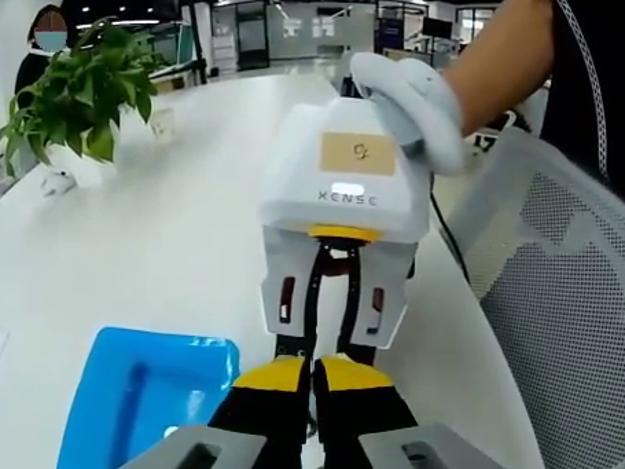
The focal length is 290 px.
[request] Who's farther from the camera here, point (408,46) or point (425,405)?
[reply] point (408,46)
[request] Who's farther from the camera here, point (78,323) or point (160,213)?
[reply] point (160,213)
[request] Who's farther from the camera here, point (367,194) or point (396,11)?
[reply] point (396,11)
[request] Tell me if point (416,351) is beyond 4 in from the camera.
[reply] yes
